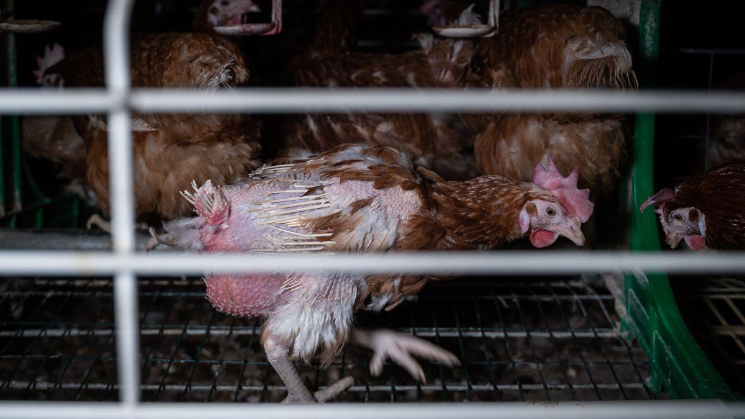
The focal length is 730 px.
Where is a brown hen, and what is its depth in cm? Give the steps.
Position in the image: (170, 132)
Edges: (159, 33), (180, 214)
Span in pixels = sqrt((180 - 159)**2 + (214 - 33)**2) = 182 px
True span ~ 20.0 cm
Depth = focal length * true span / span in pixels = 730 * 20.0 / 182 = 80.2 cm
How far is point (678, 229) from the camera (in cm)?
72.3
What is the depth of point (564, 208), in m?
0.685
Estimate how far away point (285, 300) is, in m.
0.661
